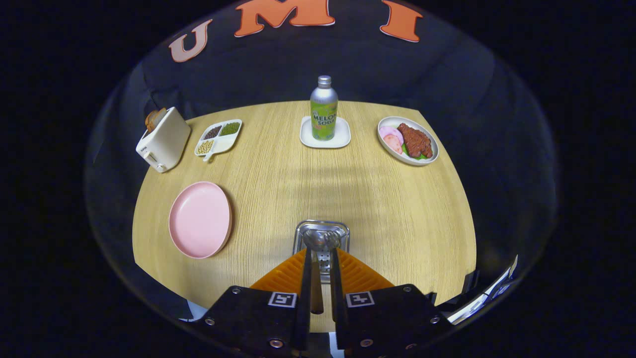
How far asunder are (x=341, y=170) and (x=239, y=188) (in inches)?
9.58

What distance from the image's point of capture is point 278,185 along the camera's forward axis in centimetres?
35.1

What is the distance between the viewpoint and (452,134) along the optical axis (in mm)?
671

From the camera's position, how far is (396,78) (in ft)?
1.554

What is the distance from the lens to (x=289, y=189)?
34.7 cm

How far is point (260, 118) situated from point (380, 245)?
1.823 feet

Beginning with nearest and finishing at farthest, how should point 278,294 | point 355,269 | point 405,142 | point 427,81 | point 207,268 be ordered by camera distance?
point 278,294
point 355,269
point 207,268
point 405,142
point 427,81

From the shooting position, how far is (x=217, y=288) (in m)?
0.225

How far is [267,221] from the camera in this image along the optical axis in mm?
309

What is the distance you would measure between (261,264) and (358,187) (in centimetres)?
27.5

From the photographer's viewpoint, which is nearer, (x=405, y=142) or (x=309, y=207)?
(x=309, y=207)

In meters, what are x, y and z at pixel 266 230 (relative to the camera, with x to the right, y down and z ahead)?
(-0.111, 0.103, 0.299)

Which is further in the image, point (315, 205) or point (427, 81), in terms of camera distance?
point (427, 81)

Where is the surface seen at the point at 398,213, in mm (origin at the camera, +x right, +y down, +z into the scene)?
(163, 67, 316)

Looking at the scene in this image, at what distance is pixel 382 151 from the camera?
0.404 m

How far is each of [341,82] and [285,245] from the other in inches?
26.62

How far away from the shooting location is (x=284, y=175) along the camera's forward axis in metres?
0.366

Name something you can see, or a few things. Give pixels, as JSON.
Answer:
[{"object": "wire cutlery holder", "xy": [325, 263]}]
